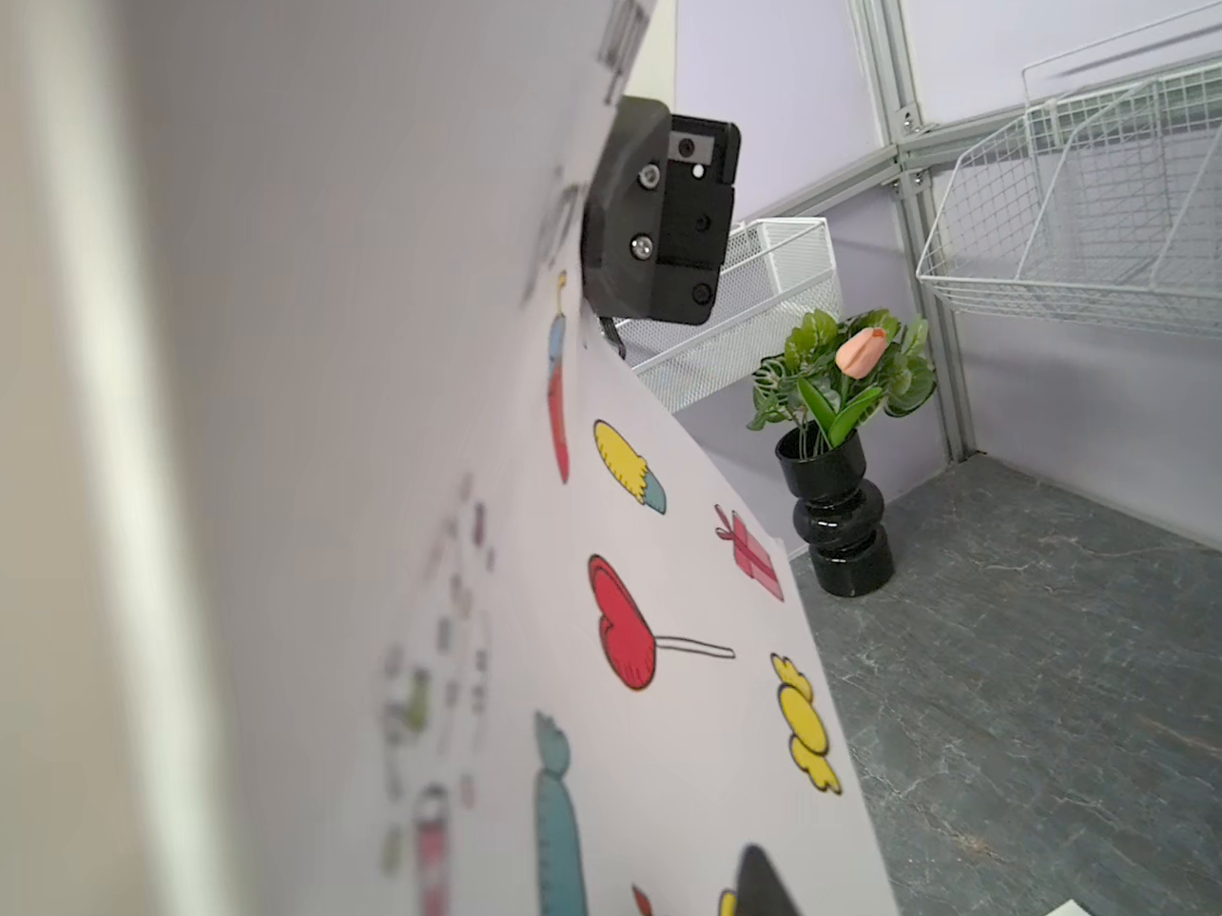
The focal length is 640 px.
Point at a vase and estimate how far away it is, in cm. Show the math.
Location: (842, 503)
Edges: (823, 452), (859, 594)
Size in the image = √((859 - 823)² + (594 - 452)²) = 146 px
Actual size ≈ 17.0 cm
Depth = focal length · actual size / size in the image = 640 · 17.0 / 146 = 74.5 cm
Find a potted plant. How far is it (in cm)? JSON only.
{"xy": [854, 368], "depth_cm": 58.2}
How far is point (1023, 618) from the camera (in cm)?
62.9
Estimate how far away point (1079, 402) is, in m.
0.701
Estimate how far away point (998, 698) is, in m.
0.569
